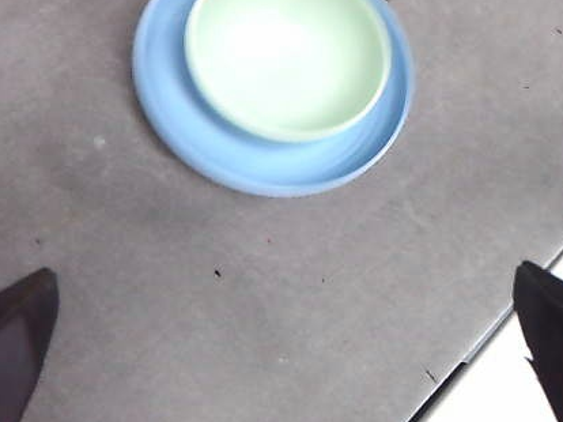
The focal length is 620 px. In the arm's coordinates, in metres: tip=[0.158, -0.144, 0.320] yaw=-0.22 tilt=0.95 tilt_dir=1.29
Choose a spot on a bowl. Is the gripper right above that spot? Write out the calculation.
Bowl: at (286, 48)
Where the gripper would land: below the picture
Error right in the picture ≈ 0.018 m
Error up in the picture ≈ 0.284 m
Picture right, in the arm's axes = (cos(yaw), sin(yaw)) = (cos(-0.22), sin(-0.22)) = (0.976, -0.218)
Picture up, in the arm's axes = (-sin(yaw), cos(yaw)) = (0.218, 0.976)
Move = error right · picture right + error up · picture up = 0.018 · (0.976, -0.218) + 0.284 · (0.218, 0.976) = (0.079, 0.273) m
New position = tip + move = (0.158, -0.144) + (0.079, 0.273) = (0.237, 0.129) m
Length of the move = √(0.079² + 0.273²) = 0.284 m
Lined up (within 0.02 m)? 0.284 ≥ 0.02, so no
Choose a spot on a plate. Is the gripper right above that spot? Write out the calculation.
Plate: at (252, 164)
Where the gripper would land: below the picture
Error right in the picture ≈ -0.005 m
Error up in the picture ≈ 0.182 m
Picture right, in the arm's axes = (cos(yaw), sin(yaw)) = (cos(-0.22), sin(-0.22)) = (0.976, -0.218)
Picture up, in the arm's axes = (-sin(yaw), cos(yaw)) = (0.218, 0.976)
Move = error right · picture right + error up · picture up = -0.005 · (0.976, -0.218) + 0.182 · (0.218, 0.976) = (0.035, 0.179) m
New position = tip + move = (0.158, -0.144) + (0.035, 0.179) = (0.193, 0.035) m
Length of the move = √(0.035² + 0.179²) = 0.182 m
Lined up (within 0.02 m)? 0.182 ≥ 0.02, so no
